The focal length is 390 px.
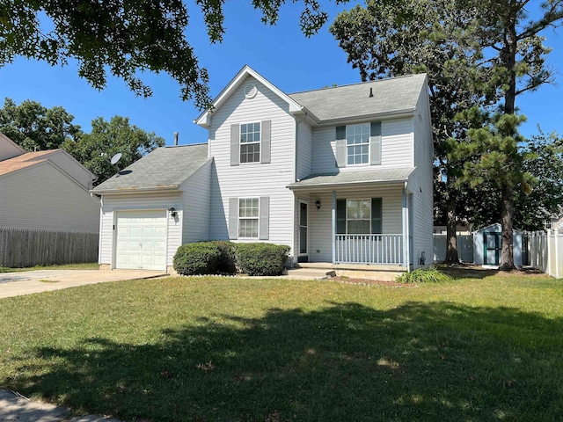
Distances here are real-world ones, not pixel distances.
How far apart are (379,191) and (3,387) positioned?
12.2 metres

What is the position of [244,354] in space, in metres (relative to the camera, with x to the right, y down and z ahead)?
(-0.44, 1.74, 4.65)

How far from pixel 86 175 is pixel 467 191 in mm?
26901

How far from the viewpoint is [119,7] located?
4148 mm

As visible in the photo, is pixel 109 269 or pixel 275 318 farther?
pixel 109 269

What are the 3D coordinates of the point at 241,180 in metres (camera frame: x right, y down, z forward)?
(-1.56, -1.18, 15.04)

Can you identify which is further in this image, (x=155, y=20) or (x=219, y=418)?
(x=155, y=20)

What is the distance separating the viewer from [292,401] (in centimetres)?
346

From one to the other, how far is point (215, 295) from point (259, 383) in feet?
16.3

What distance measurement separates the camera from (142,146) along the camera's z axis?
40.2 metres

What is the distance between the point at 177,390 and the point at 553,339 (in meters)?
5.04

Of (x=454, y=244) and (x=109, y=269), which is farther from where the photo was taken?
(x=454, y=244)

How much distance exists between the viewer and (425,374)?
4.06 metres

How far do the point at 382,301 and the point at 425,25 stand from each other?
19.8 m

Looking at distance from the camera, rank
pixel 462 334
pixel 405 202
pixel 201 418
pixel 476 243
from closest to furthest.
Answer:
1. pixel 201 418
2. pixel 462 334
3. pixel 405 202
4. pixel 476 243

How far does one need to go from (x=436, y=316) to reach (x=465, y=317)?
484 mm

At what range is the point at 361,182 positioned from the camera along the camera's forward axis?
12.6m

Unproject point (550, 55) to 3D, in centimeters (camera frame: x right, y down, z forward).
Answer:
(1393, -805, 1997)

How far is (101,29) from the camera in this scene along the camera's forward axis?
4.14 m

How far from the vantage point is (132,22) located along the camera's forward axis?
426 cm

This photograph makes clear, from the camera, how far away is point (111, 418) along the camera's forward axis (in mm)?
3162

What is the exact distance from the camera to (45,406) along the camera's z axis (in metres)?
3.40

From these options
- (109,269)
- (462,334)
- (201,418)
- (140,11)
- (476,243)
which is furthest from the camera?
(476,243)
